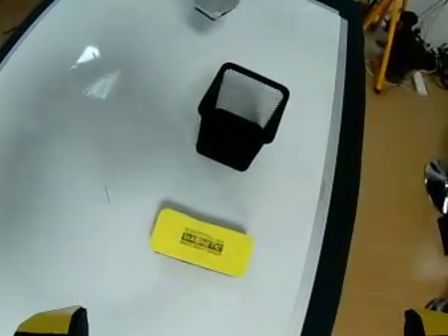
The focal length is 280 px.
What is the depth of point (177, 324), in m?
0.289
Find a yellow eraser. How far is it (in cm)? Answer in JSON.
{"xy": [210, 246], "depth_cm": 29.6}
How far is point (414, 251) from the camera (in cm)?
133.0
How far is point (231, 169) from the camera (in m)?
0.354
